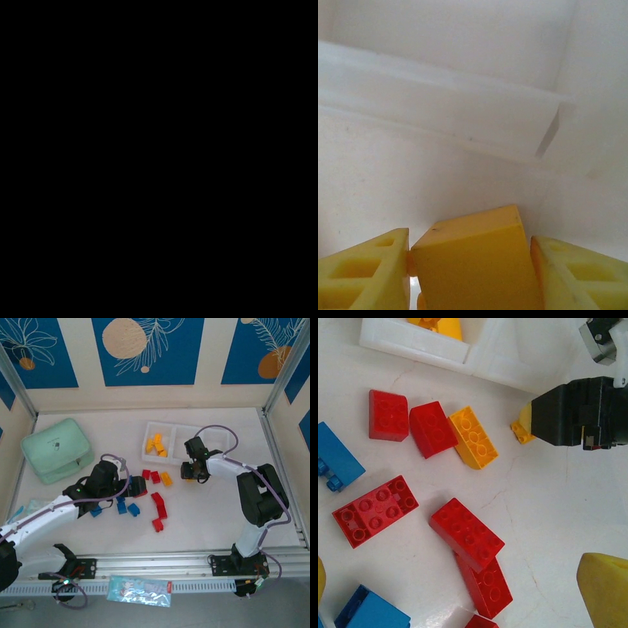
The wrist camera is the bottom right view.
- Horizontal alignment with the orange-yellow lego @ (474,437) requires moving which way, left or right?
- Right.
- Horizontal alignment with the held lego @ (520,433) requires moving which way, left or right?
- Right.
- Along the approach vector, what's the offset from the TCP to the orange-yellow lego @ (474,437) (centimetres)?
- 19.2 centimetres.
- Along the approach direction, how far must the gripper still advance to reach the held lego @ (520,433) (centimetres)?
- 23.9 centimetres.
